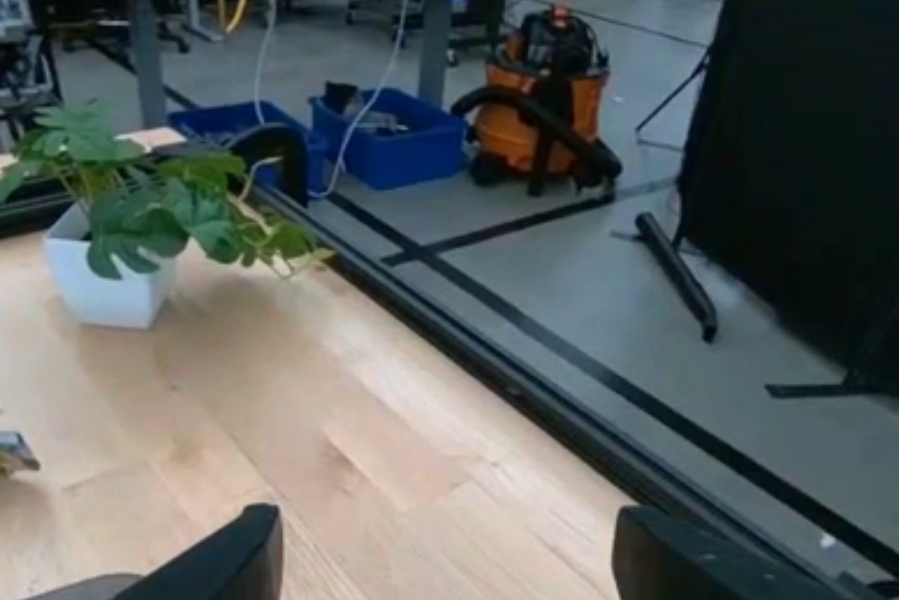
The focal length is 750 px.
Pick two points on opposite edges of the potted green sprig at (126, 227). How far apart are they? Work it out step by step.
Physical size ≈ 13.5 cm
Edge pixels: (58, 289), (213, 149)
Apparent size = √((213 - 58)² + (289 - 149)²) = 209 px
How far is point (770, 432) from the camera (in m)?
1.726
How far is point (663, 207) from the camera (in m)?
2.665
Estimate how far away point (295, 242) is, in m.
0.542
